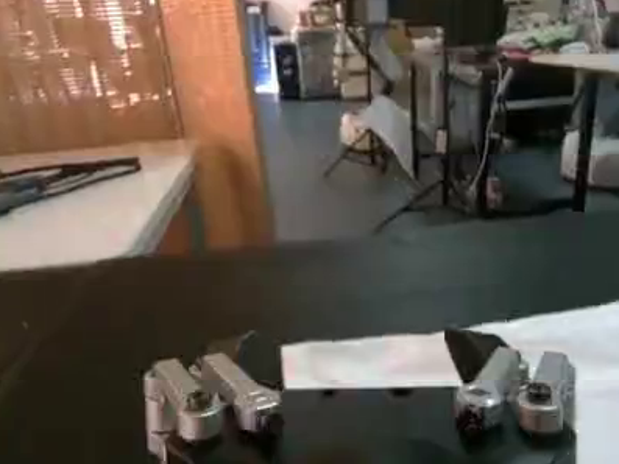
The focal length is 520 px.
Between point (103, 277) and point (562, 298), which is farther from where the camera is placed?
point (103, 277)

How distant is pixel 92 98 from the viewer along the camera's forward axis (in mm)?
1185

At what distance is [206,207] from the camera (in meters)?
1.113

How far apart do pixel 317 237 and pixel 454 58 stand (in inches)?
41.44

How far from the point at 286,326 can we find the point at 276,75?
6397 millimetres

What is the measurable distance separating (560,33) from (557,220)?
72.41 inches

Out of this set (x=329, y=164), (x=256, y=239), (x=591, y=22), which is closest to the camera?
(x=256, y=239)

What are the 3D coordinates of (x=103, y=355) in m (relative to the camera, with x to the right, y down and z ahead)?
(-0.154, 0.093, 0.394)

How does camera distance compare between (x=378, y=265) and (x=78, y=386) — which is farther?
(x=378, y=265)

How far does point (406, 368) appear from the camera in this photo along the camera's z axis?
34.2cm

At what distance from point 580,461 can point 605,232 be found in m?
0.314

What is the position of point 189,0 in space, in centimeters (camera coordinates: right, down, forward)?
(-22.6, -43.7, 97.2)

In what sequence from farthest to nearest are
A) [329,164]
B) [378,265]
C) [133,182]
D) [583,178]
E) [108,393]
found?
1. [329,164]
2. [583,178]
3. [133,182]
4. [378,265]
5. [108,393]

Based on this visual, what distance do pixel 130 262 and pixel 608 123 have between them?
9.583ft

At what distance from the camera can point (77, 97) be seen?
1184 mm

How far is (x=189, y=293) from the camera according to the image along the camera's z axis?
0.472m

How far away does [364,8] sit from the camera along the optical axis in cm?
280.6

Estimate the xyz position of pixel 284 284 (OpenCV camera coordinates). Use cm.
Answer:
(-2.2, 4.7, 47.0)

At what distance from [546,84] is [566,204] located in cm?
162.8

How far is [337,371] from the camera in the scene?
347 mm

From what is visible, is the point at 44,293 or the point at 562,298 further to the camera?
the point at 44,293

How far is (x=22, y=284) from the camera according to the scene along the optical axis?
52.6cm

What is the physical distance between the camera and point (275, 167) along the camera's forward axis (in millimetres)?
3709
